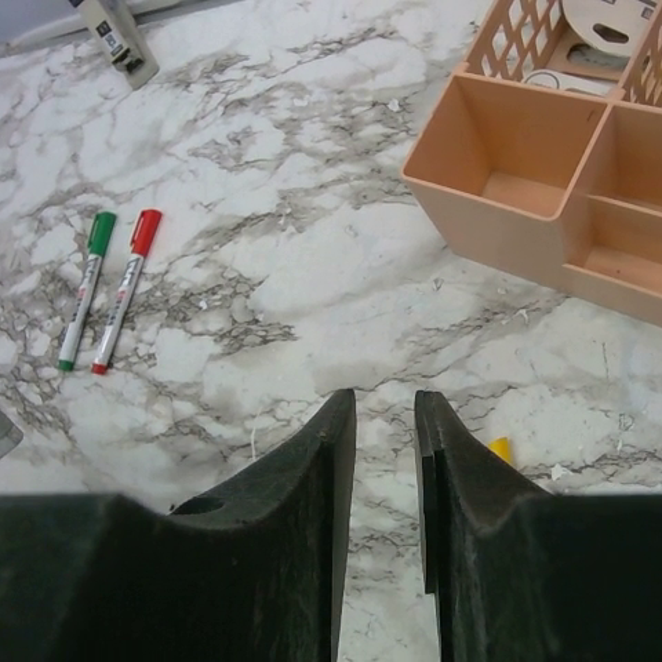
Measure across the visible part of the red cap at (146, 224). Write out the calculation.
Real span ≈ 3.9 cm
Opposite edges: (136, 253), (152, 209)
Span in pixels = √((152 − 136)² + (253 − 209)²) = 47 px
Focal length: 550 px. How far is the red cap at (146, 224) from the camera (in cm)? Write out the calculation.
Distance from the camera = focal length × real span ÷ span in pixels = 550 × 3.9 ÷ 47 = 45.6 cm
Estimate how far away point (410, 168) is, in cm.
27.1
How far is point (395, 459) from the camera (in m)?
0.32
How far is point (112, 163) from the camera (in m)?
0.50
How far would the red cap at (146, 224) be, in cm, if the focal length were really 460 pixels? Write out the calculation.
Distance from the camera = focal length × real span ÷ span in pixels = 460 × 3.9 ÷ 47 = 38.2 cm
